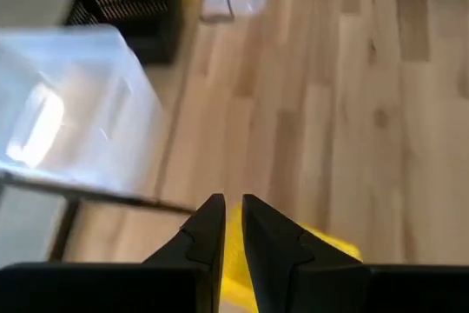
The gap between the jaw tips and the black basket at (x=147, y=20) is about 38.2 cm.
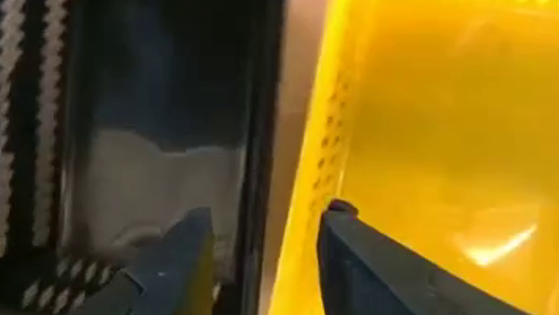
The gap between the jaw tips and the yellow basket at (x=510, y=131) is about 12.8 cm.
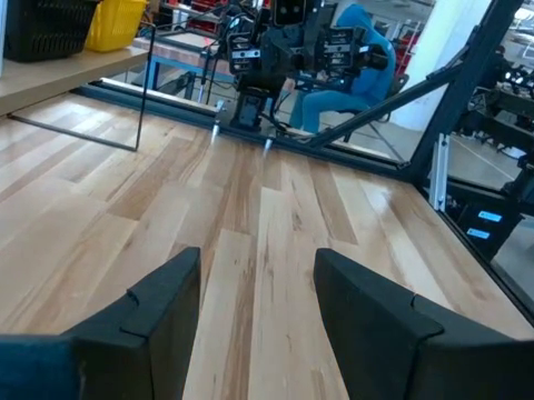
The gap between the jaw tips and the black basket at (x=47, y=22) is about 28.7 cm.
